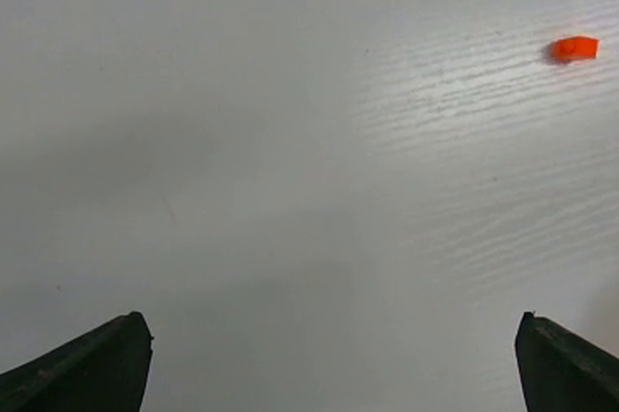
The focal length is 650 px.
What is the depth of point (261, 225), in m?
0.27
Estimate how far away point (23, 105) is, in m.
0.26
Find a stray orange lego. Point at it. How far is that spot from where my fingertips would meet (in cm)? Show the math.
Where the fingertips would meet: at (329, 330), depth: about 14.9 cm
Stray orange lego: at (577, 48), depth: about 26.9 cm
Ahead = object depth - fingertip depth = 26.9 - 14.9 = 12.0 cm
Right of the fingertips: about 9.8 cm
Down from the fingertips: about -10.3 cm
Straight-line distance = sqrt(ahead^2 + right^2 + down^2) = sqrt(12.0^2 + 9.8^2 + (-10.3)^2) = 18.6 cm
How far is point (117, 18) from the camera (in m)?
0.26
